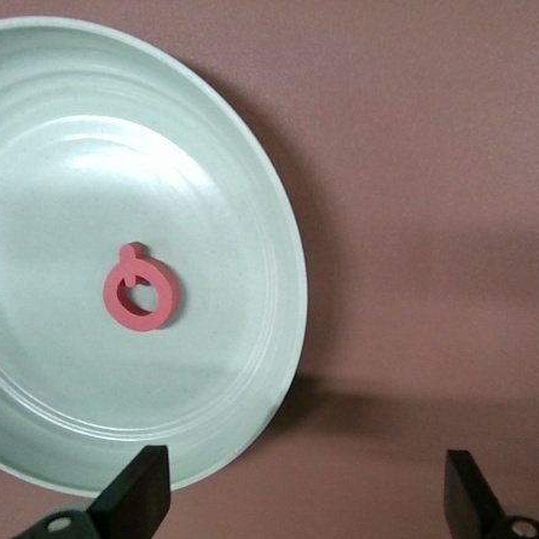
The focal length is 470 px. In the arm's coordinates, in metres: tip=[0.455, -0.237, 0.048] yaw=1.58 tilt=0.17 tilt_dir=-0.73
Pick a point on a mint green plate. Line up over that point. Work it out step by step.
Mint green plate: at (45, 121)
Spot straight below the gripper: (328, 403)
Error right in the picture ~ -0.118 m
Error up in the picture ~ 0.128 m
Picture right, in the arm's axes = (cos(yaw), sin(yaw)) = (cos(1.58), sin(1.58)) = (-0.009, 1.000)
Picture up, in the arm's axes = (-sin(yaw), cos(yaw)) = (-1.000, -0.009)
Move = error right * picture right + error up * picture up = -0.118 * (-0.009, 1.000) + 0.128 * (-1.000, -0.009) = (-0.127, -0.119) m
Target = tip + move = (0.455, -0.237) + (-0.127, -0.119) = (0.328, -0.356) m
Length of the move = sqrt((-0.127)**2 + (-0.119)**2) = 0.174 m
Lined up before moving (within 0.02 m)? 0.174 >= 0.02, so no
